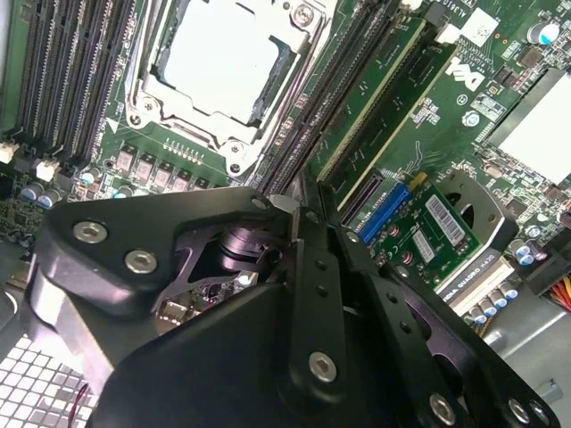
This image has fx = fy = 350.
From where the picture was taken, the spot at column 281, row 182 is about 0.20 meters away.
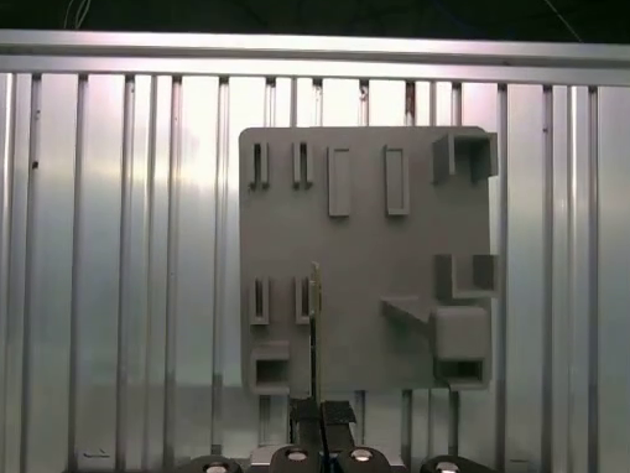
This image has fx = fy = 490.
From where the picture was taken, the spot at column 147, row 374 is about 0.40 meters away.
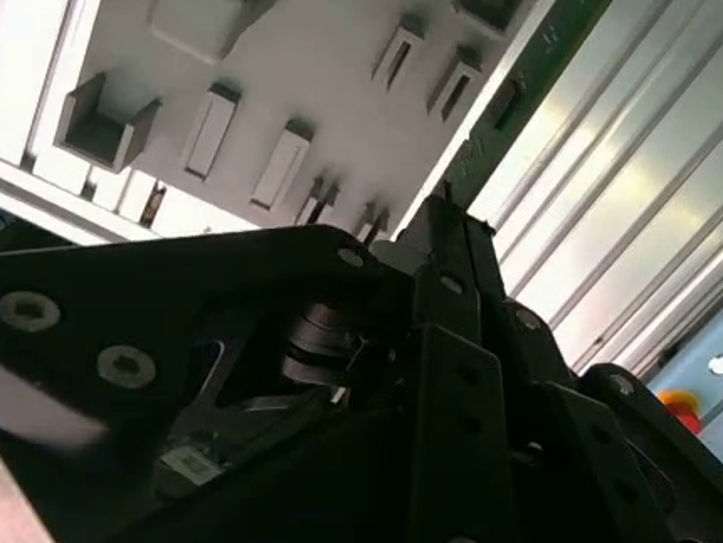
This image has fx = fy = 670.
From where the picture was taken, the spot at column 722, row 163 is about 0.39 meters away.
